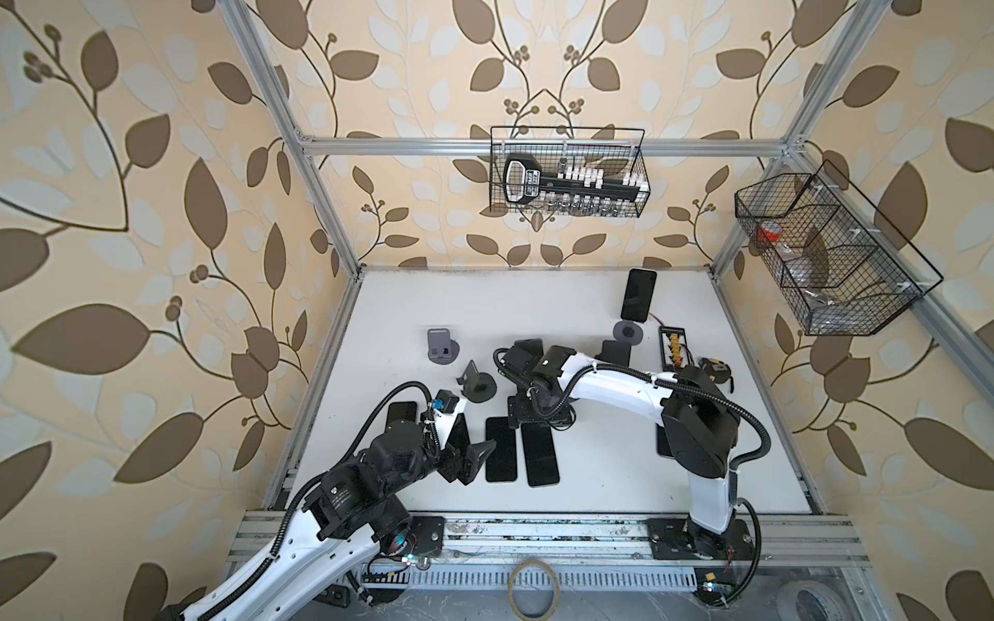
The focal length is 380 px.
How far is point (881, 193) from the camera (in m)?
0.71
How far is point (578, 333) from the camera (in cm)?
106.7
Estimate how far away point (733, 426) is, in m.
0.52
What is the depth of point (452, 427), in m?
0.63
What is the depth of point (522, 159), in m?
0.82
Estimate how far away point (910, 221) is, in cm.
64.5
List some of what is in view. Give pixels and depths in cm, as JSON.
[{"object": "far left black phone", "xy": [395, 410], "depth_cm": 93.4}, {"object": "black folding phone stand", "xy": [613, 351], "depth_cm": 91.5}, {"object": "round stand of rear phone", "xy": [629, 331], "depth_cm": 107.4}, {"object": "black charger board yellow plugs", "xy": [675, 352], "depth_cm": 100.9}, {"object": "black centre phone stand", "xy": [535, 345], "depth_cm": 90.8}, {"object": "rear tall black phone", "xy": [636, 306], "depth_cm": 99.6}]
